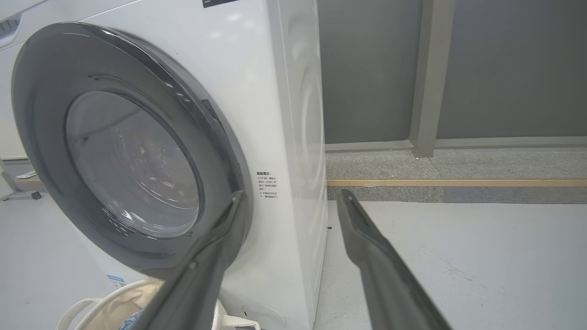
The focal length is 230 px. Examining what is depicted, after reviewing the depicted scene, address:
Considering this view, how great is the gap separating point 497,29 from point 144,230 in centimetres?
145.3

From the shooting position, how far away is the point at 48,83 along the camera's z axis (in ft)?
1.143

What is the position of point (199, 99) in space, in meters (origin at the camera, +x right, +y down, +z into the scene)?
(-0.120, -0.085, 0.294)

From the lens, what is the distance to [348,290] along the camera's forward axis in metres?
0.661

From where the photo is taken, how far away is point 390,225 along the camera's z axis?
89.2cm

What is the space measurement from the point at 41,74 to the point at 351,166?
106.4cm

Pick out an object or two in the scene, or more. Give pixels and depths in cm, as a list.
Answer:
- door [51, 151]: 43.4 cm
- post [427, 78]: 97.4 cm
- tan strip [458, 182]: 91.8 cm

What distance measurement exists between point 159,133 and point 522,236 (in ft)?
3.724

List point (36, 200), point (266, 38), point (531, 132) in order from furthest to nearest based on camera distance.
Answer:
point (36, 200), point (531, 132), point (266, 38)

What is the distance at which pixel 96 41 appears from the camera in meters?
0.280

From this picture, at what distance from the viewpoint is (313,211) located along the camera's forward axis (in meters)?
0.540

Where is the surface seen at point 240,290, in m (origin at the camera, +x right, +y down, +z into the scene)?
(-0.111, 0.280, 0.499)

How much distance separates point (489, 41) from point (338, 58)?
64.4cm

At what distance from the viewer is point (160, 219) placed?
49.7cm

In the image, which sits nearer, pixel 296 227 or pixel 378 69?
pixel 296 227

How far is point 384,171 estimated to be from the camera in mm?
1048

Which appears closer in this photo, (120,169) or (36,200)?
(120,169)

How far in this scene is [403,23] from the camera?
976 mm
